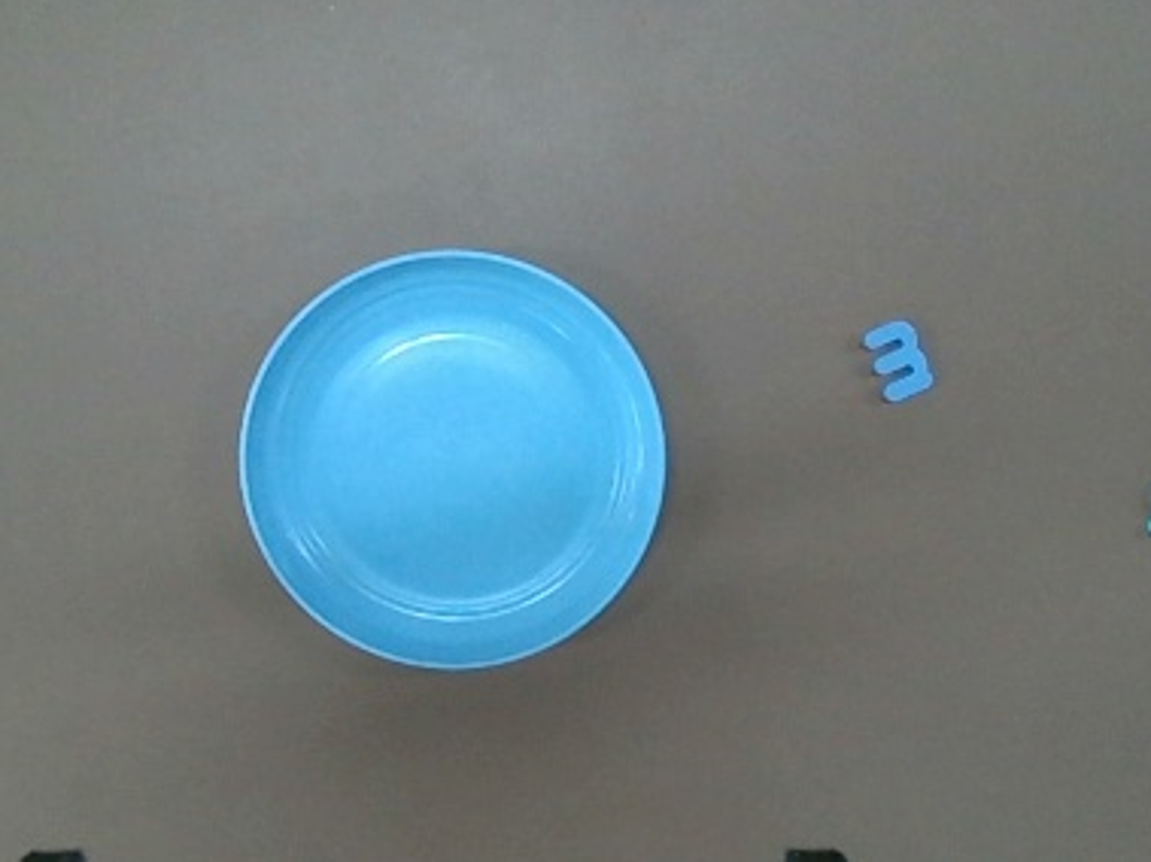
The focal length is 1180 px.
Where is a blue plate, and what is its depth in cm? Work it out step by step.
Pixel: (454, 435)
Endpoints: (241, 459), (663, 459)
Span in the image = 663 - 241 = 422 px
Real span: about 19.6 cm
Depth = focal length * real span / span in the image = 1180 * 19.6 / 422 = 54.8 cm
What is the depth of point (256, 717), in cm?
58.6
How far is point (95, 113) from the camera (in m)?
0.55
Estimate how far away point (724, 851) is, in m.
0.60
